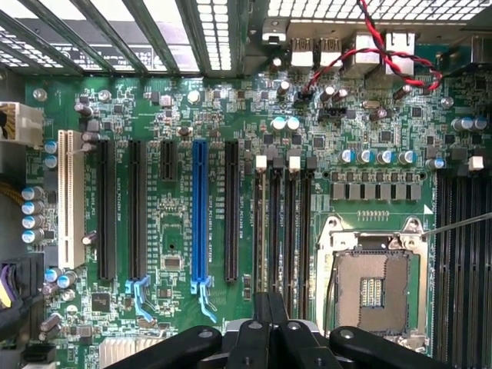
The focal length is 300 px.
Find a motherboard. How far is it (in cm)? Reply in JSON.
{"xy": [195, 195], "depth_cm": 19.5}
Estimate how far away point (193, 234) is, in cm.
19.6
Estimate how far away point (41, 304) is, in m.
0.197
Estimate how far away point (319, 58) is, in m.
0.189
